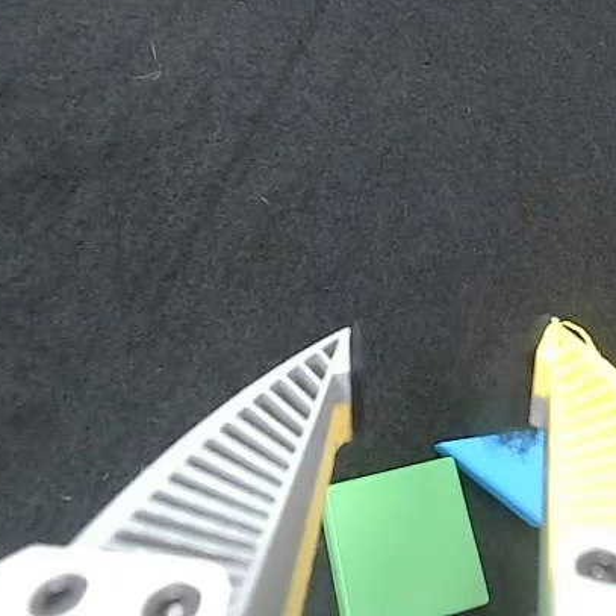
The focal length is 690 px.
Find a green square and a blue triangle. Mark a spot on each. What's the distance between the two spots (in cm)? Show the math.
Green square: pixel (404, 559), depth ~ 16.3 cm
Blue triangle: pixel (506, 463), depth ~ 18.1 cm
Gap across the image ~ 3.2 cm
Depth gap = 18.1 - 16.3 = 1.8 cm
Total distance = sqrt(gap across the image**2 + depth gap**2) = sqrt(3.2**2 + 1.8**2) = 3.7 cm
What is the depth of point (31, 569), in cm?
7.3
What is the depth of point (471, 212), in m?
0.214
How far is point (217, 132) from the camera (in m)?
0.205
